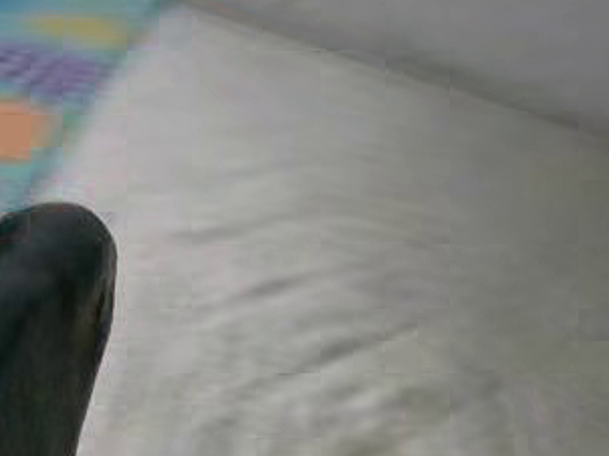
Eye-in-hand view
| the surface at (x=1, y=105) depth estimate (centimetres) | 88.6 |
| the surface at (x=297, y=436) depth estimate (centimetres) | 60.5 |
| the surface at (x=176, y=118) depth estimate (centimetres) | 98.5 |
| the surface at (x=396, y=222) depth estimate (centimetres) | 92.2 |
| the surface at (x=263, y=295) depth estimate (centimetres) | 73.9 |
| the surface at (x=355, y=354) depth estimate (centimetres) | 70.6 |
